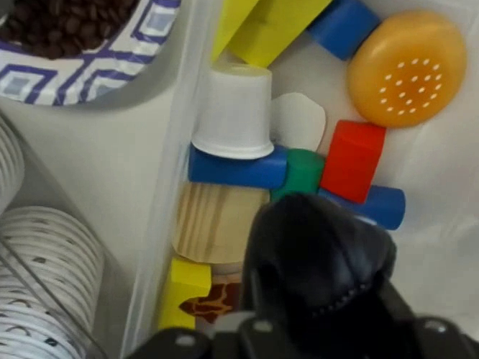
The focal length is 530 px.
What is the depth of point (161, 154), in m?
0.357
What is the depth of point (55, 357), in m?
0.296
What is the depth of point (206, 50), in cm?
28.6
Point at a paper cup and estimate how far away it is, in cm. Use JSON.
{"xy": [233, 122], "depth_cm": 30.1}
